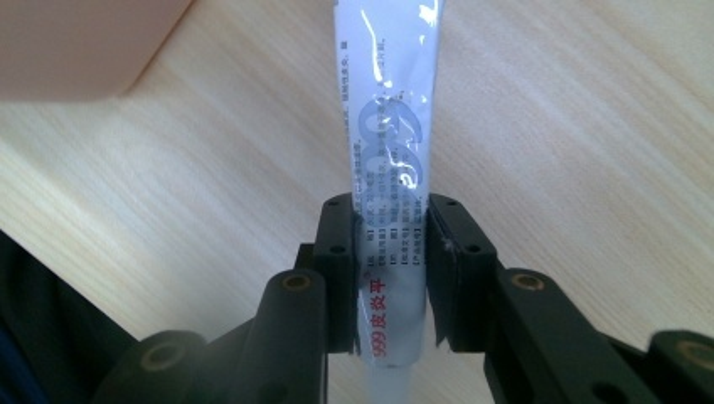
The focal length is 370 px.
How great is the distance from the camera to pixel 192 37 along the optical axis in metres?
0.135

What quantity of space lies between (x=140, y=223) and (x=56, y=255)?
0.147 ft

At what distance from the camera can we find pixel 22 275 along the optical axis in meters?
0.223

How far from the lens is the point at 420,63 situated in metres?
0.083

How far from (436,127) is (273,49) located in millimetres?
66

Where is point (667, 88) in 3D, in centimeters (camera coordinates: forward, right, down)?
(12.5, 10.7, -3.9)

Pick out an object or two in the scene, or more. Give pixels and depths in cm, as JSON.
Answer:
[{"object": "slim white tube", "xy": [391, 152], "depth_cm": 8.8}]

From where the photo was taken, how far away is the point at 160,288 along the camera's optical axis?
0.523 ft

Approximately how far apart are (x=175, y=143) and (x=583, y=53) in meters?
0.154

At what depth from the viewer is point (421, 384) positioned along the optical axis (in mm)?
163

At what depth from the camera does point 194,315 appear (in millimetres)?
161

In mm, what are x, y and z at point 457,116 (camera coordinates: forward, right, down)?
(134, 37, -31)

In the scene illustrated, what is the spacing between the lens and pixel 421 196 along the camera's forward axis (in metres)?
0.092

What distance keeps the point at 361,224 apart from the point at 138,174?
0.351 feet

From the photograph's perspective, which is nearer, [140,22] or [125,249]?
[140,22]

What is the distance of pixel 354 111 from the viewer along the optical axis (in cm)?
8.6

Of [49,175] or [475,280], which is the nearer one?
[475,280]

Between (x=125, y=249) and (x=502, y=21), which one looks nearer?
(x=502, y=21)
